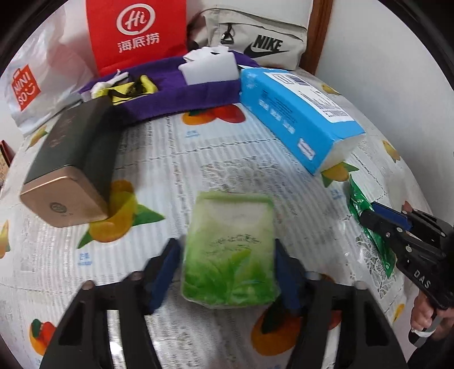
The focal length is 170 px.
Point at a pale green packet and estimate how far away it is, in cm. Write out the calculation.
Location: (229, 250)
Opposite edges: (184, 250), (274, 246)
Size in the image = √((274 − 184)² + (250 − 246)²) = 90 px
True size ≈ 5.7 cm
Depth = focal length × true size / size in the image = 170 × 5.7 / 90 = 10.8 cm
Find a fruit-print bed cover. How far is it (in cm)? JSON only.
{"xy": [172, 158], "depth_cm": 16.8}
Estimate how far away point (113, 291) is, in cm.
6.4
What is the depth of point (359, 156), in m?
0.20
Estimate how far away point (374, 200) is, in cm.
15.9
